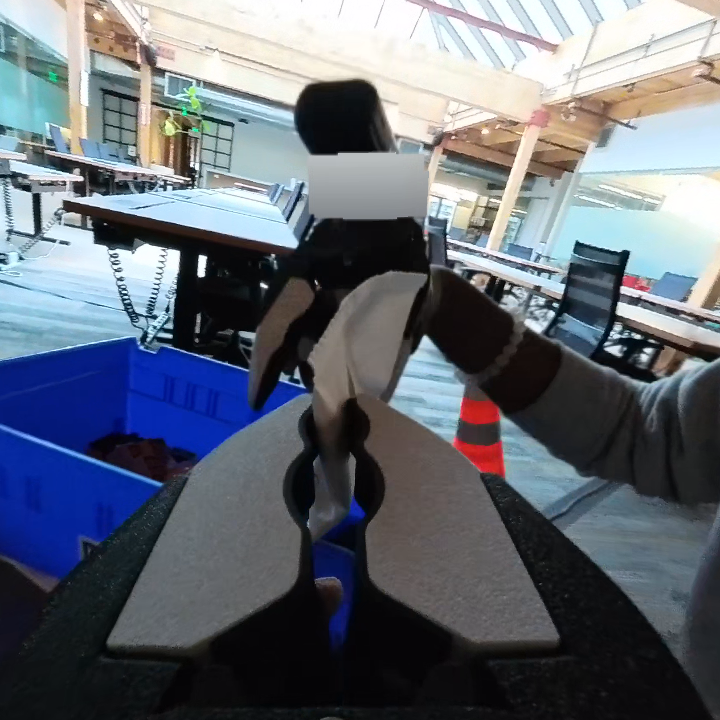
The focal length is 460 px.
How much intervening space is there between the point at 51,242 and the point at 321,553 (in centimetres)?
531.5

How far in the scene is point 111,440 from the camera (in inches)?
16.10

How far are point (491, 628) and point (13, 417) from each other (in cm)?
37.8

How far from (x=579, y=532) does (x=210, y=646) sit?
2.014 metres

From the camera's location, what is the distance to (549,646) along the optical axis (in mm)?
59

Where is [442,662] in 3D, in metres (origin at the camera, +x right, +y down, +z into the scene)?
(0.011, 0.043, 0.059)

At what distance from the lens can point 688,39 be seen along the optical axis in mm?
5231

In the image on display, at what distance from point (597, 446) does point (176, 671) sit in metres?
0.440

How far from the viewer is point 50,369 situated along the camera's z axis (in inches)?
13.62

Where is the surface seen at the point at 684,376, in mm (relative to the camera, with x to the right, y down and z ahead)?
(280, 20, 420)

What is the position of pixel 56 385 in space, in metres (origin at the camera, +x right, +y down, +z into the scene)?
(-0.244, 0.023, 0.353)

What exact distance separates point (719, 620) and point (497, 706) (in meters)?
0.337

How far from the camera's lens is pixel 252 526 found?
78 mm

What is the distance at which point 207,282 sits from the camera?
2164 mm

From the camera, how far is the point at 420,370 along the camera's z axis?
3344mm

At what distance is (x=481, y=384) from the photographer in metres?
0.417

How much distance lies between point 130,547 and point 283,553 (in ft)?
0.087

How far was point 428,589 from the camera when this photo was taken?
0.067 meters
